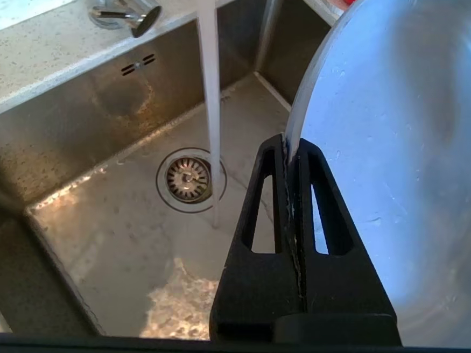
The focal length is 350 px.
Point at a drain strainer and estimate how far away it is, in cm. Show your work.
Location: (184, 179)
Opposite edges: (184, 148), (184, 212)
Apparent size = 212 - 148 = 64 px
True size ≈ 11.3 cm
Distance from the camera = focal length · true size / apparent size = 350 · 11.3 / 64 = 61.8 cm
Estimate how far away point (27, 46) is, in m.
0.399
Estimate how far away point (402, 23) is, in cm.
15.7
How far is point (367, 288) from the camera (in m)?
0.076
